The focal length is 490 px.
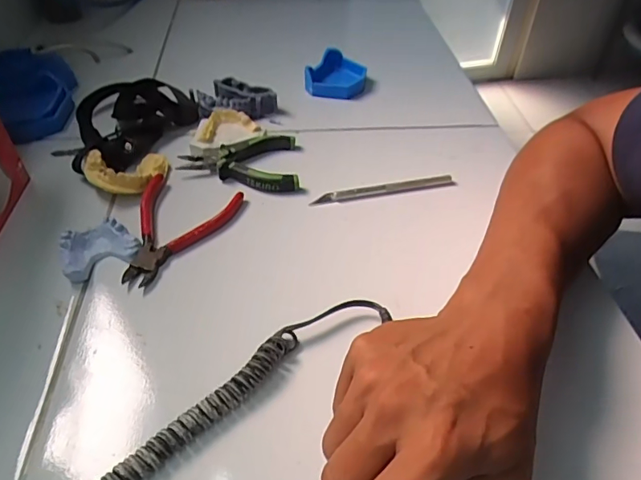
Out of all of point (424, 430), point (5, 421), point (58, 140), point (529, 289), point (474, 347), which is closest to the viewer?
point (424, 430)

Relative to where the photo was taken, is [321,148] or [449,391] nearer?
[449,391]

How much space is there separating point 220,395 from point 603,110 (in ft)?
1.145

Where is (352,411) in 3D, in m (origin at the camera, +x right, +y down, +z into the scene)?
(0.016, 0.089, 0.252)

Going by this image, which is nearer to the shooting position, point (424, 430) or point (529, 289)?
point (424, 430)

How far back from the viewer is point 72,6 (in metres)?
0.679

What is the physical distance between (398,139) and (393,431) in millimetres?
366

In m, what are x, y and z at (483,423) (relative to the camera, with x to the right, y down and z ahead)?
(0.075, 0.084, 0.224)

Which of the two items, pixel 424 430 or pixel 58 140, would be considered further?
pixel 58 140

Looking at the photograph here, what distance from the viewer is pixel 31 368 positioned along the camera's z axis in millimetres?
439

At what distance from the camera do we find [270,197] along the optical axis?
44.2cm

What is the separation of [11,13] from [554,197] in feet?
2.325

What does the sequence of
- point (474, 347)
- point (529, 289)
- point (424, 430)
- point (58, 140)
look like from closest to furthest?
1. point (424, 430)
2. point (474, 347)
3. point (529, 289)
4. point (58, 140)

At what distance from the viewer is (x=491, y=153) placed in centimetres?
51.8

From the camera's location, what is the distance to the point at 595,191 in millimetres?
351

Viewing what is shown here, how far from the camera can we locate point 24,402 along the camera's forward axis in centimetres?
42.8

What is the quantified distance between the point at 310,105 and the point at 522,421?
41.3 cm

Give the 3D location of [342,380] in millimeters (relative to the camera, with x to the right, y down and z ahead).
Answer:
(12, 79, 274)

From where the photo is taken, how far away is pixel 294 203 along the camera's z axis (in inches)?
17.28

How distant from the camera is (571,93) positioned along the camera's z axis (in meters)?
2.014

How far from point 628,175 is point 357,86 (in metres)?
0.319

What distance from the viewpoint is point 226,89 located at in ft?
1.735

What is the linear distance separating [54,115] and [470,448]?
486 millimetres
